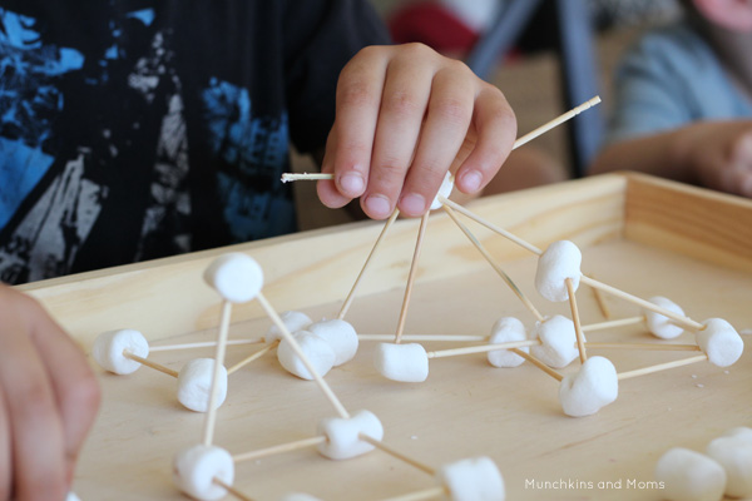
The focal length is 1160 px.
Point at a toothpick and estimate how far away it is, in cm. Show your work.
Position in the image: (216, 373)
Edges: (207, 446), (227, 301)
Apparent size = √((227 - 207)² + (446 - 301)²) = 146 px
Physical size ≈ 4.2 cm
Distance = focal length · physical size / apparent size = 1160 · 4.2 / 146 = 33.4 cm
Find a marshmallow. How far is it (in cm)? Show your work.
Position in the image: (349, 435)
Edges: (318, 445), (380, 425)
Apparent size = √((380 - 318)² + (445 - 425)²) = 65 px
Physical size ≈ 1.9 cm
Distance = focal length · physical size / apparent size = 1160 · 1.9 / 65 = 33.9 cm
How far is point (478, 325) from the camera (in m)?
0.442
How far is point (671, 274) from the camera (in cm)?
49.5
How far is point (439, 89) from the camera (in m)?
0.441
